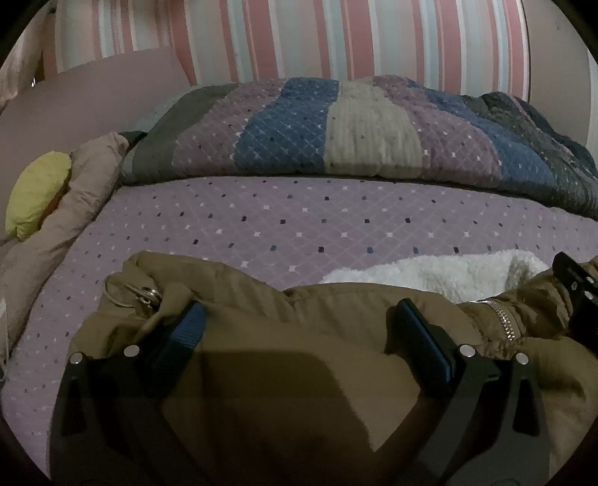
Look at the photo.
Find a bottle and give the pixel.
Not visible.

Point to a striped quilt, then give the depth in cm.
[336, 127], 35 cm

So is the surface at [175, 81] further from the camera than 48 cm, would you say? True or false?
True.

What distance is there between the purple dotted bed cover @ [262, 224] and the surface at [293, 313] (cm)? A rough figure will do. Digits only.
17

How far does the camera sit from the surface at [234, 373] (cm)? A rough figure will do. Digits only.
9

